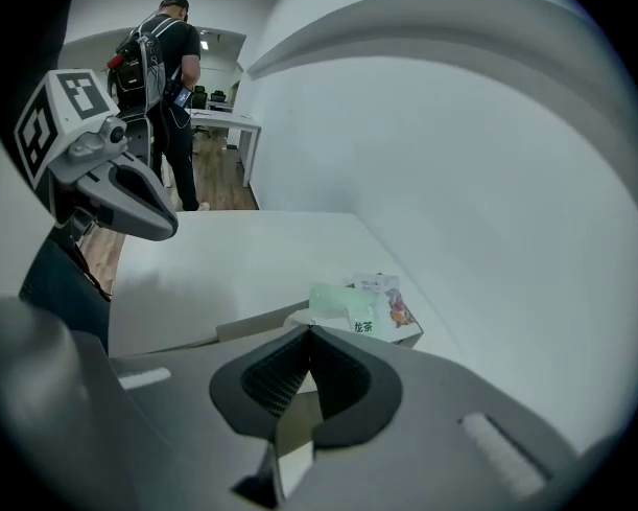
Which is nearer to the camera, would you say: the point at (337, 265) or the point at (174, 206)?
point at (337, 265)
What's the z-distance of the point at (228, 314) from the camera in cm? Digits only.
18.5
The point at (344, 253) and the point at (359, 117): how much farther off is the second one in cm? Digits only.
8.8
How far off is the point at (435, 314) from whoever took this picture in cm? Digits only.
35.3
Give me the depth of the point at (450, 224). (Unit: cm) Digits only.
31.4
